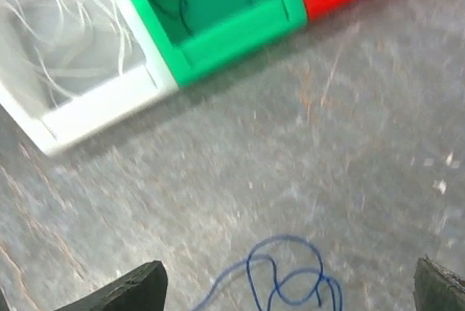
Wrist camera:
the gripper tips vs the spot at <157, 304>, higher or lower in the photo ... higher
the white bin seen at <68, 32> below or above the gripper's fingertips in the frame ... above
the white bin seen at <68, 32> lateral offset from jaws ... left: 20.2cm
